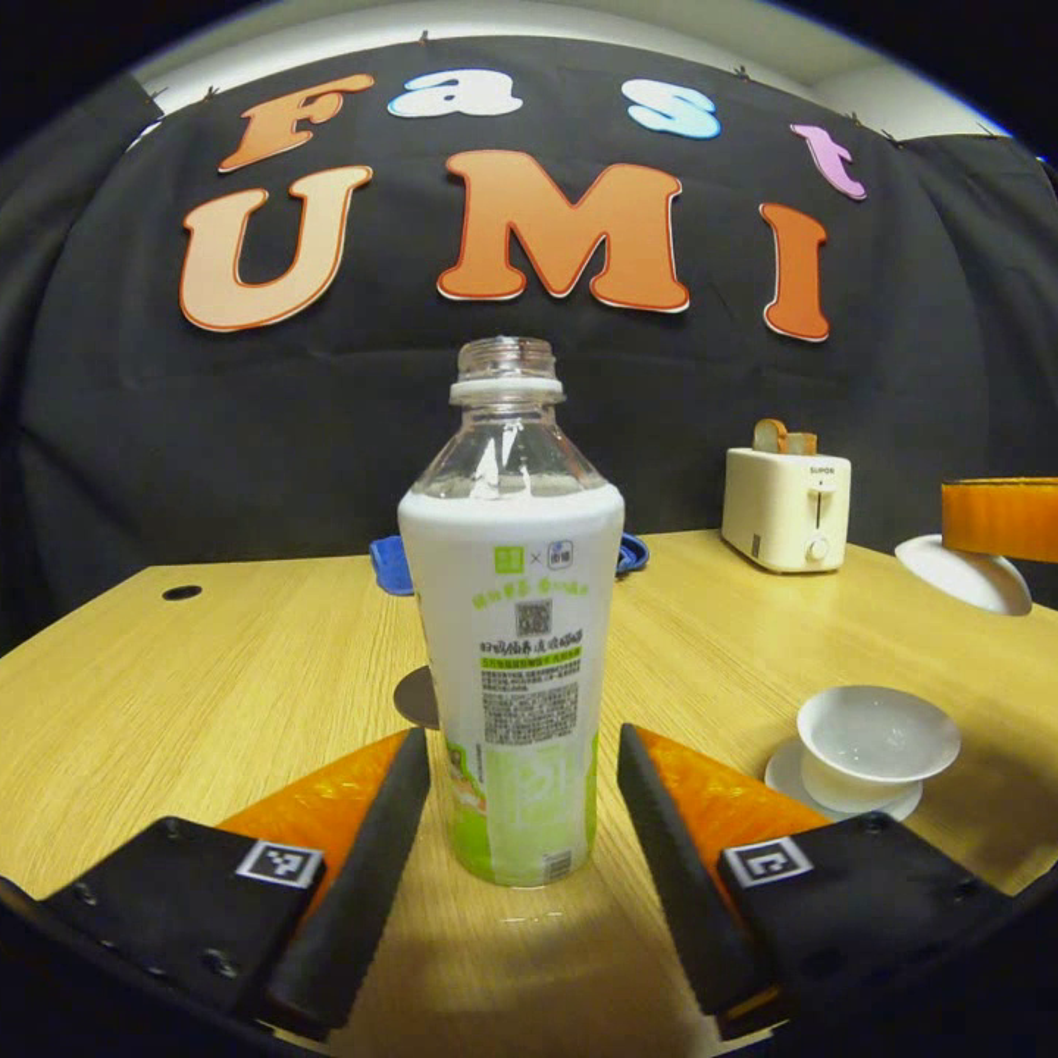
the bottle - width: 46 mm
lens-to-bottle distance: 95 mm
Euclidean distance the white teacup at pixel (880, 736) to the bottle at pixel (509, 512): 214 mm
